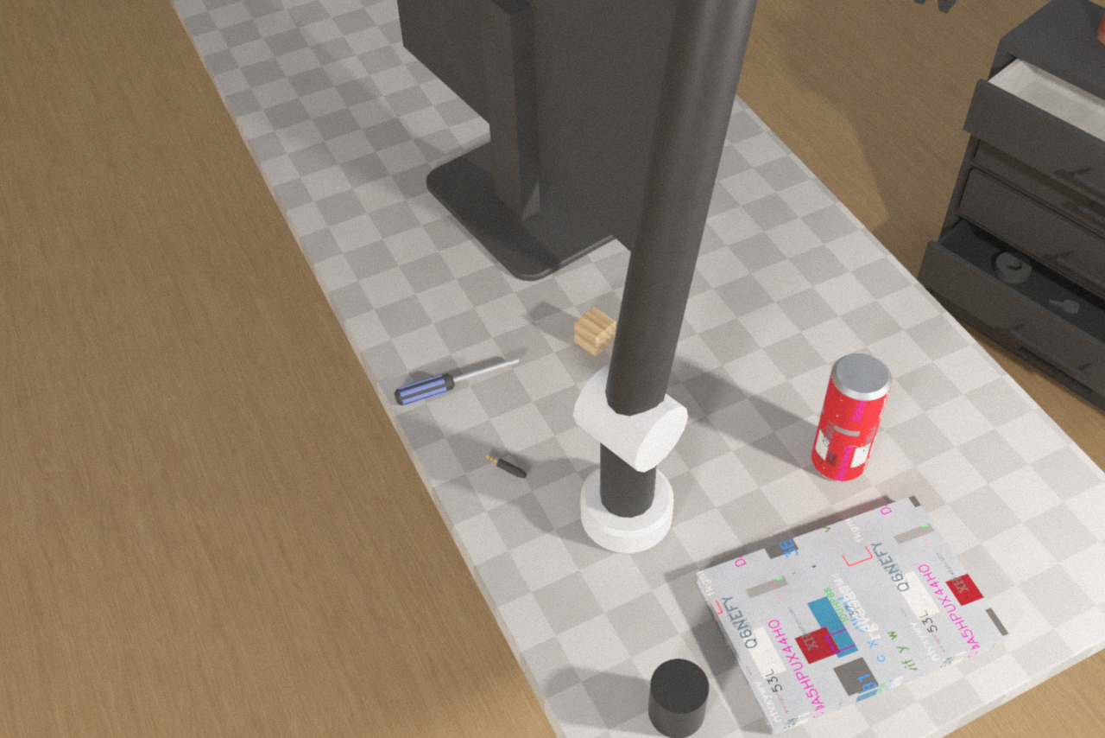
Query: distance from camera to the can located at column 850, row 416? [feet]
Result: 3.5
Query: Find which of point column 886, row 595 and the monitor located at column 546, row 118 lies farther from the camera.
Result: monitor located at column 546, row 118
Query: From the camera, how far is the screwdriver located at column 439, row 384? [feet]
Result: 4.0
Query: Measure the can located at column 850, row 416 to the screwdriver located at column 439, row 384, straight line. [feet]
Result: 1.3
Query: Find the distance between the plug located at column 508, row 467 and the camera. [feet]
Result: 3.8
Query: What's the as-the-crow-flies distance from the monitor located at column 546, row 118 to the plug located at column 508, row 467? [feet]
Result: 1.2
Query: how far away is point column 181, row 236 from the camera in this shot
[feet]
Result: 8.5
